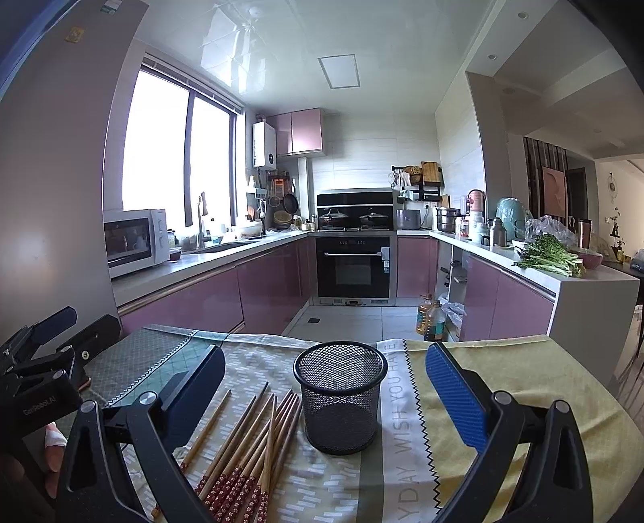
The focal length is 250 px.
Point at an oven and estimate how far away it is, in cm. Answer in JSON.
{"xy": [356, 262], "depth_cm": 246.0}
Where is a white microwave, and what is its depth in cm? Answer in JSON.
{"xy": [135, 235], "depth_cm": 75.5}
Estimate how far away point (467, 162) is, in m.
1.676
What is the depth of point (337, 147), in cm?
267.3
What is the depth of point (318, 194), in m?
2.786
